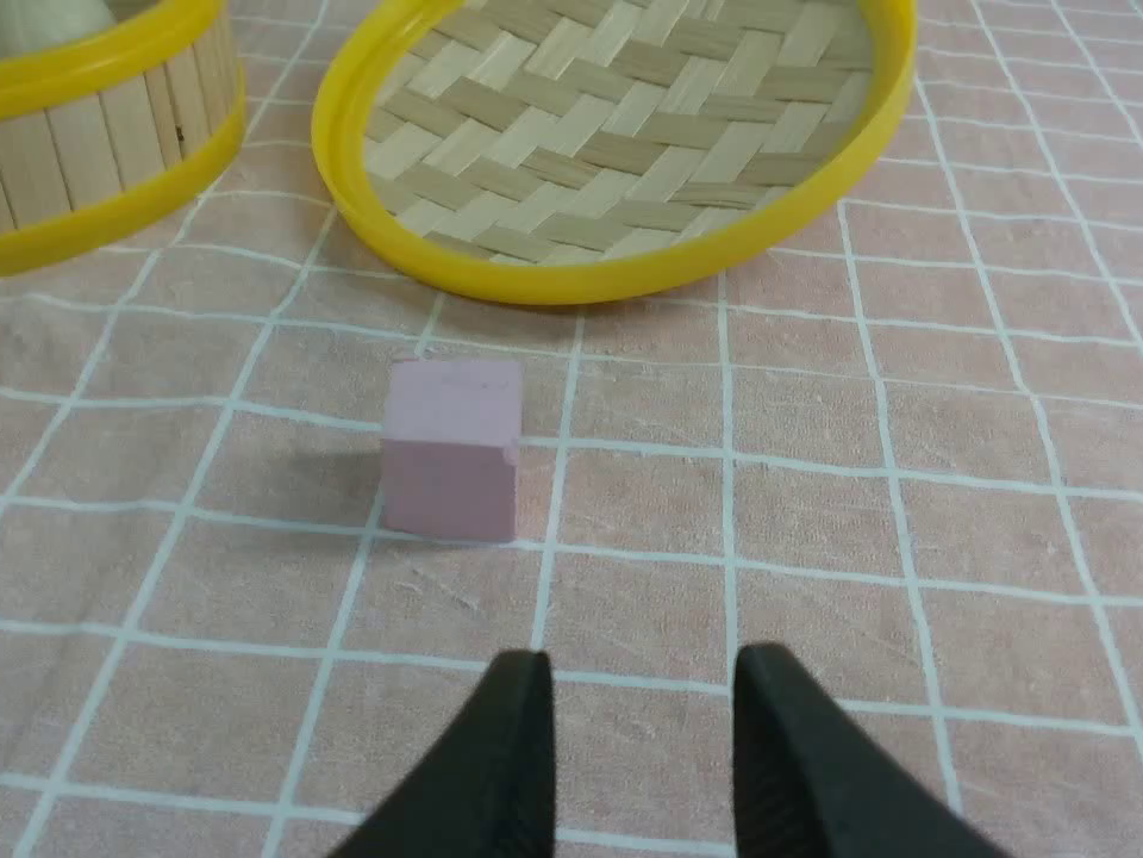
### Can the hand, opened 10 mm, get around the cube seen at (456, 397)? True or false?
false

